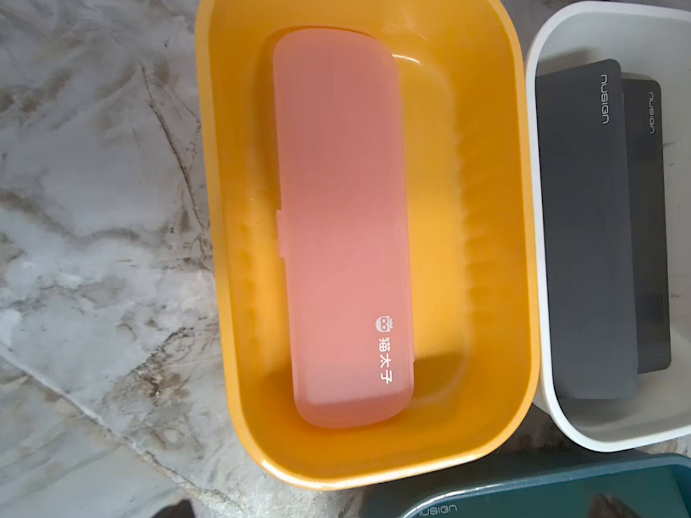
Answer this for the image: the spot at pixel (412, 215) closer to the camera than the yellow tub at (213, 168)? no
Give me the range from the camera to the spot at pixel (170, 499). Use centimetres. Estimated at 24.0 cm.
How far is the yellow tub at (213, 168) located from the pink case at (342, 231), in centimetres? Close to 7.7 cm.
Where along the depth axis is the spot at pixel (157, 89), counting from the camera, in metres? About 0.253 m.
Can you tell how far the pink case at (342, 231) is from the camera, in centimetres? Roughly 23.8 cm.
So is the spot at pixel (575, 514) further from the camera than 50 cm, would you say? no
